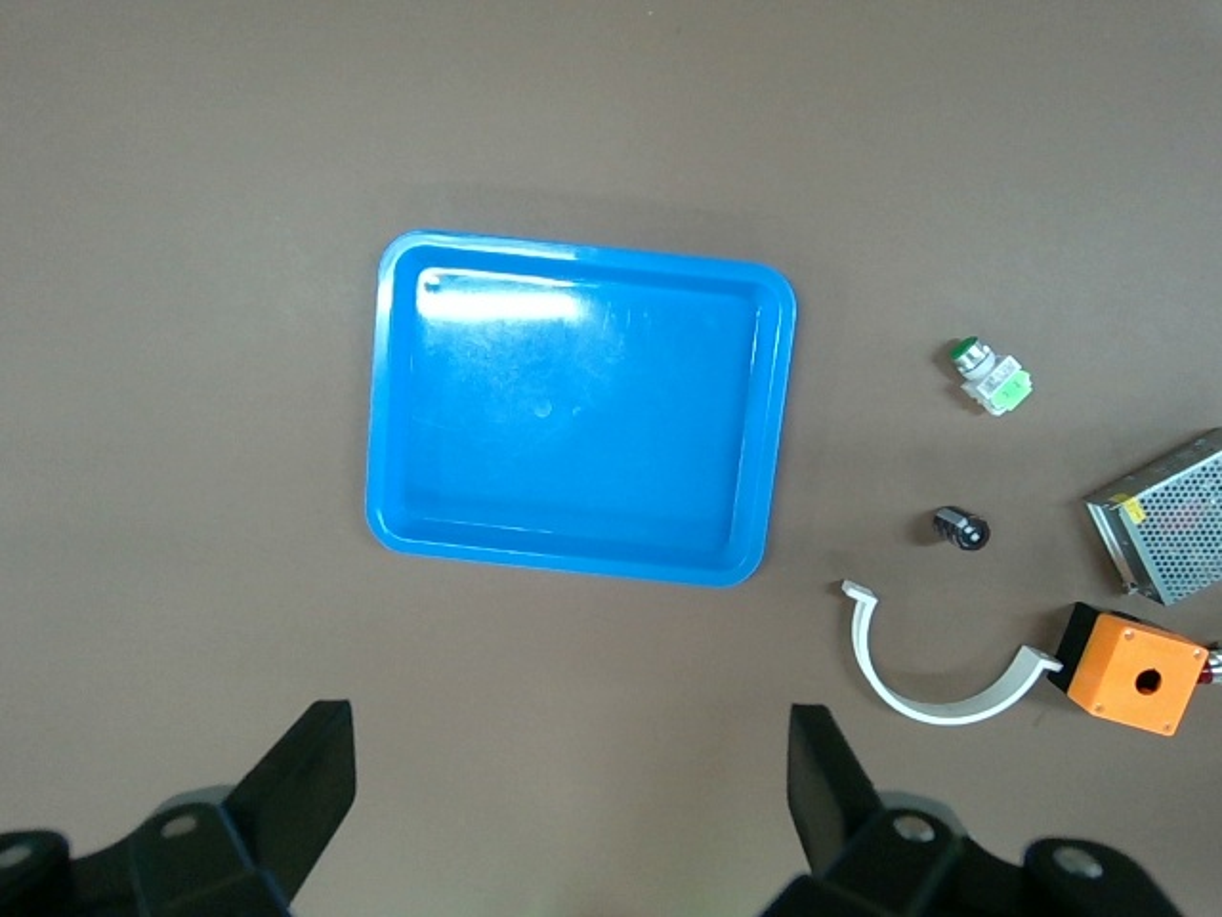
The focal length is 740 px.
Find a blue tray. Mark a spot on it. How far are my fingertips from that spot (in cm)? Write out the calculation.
Where the fingertips would meet: pixel (570, 746), depth ≈ 16.4 cm
Blue tray: pixel (575, 415), depth ≈ 62.9 cm
Ahead = object depth - fingertip depth = 62.9 - 16.4 = 46.5 cm
Right of the fingertips ≈ -2.5 cm
Down from the fingertips ≈ -10.6 cm
Total distance = √(ahead² + right² + down²) = √(46.5² + (-2.5)² + (-10.6)²) = 47.8 cm
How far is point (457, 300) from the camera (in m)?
0.615
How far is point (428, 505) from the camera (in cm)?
64.1
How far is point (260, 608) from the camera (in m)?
0.659
